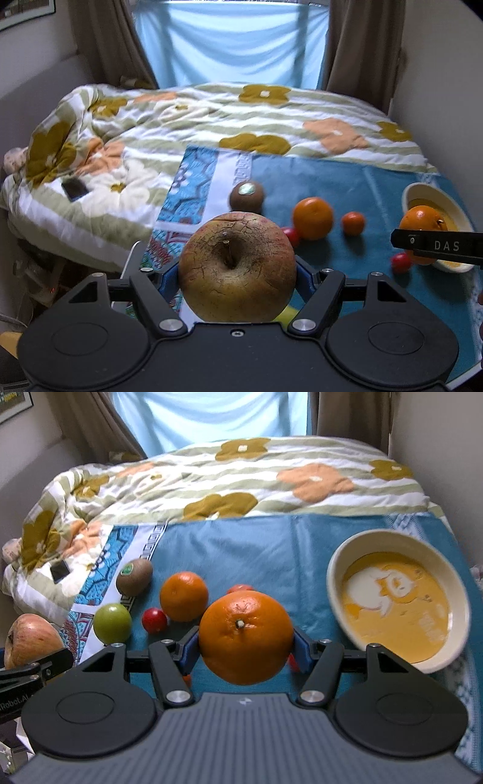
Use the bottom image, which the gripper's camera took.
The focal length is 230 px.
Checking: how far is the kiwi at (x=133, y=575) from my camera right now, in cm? Estimated at 29 cm.
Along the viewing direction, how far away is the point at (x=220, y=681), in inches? Estimated at 9 in.
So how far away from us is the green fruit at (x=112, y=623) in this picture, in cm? I'd say 24 cm.
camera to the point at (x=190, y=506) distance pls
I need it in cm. Roughly 77 cm.
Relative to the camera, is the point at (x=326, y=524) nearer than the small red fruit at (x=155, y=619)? Nope
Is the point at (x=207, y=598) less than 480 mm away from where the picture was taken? Yep
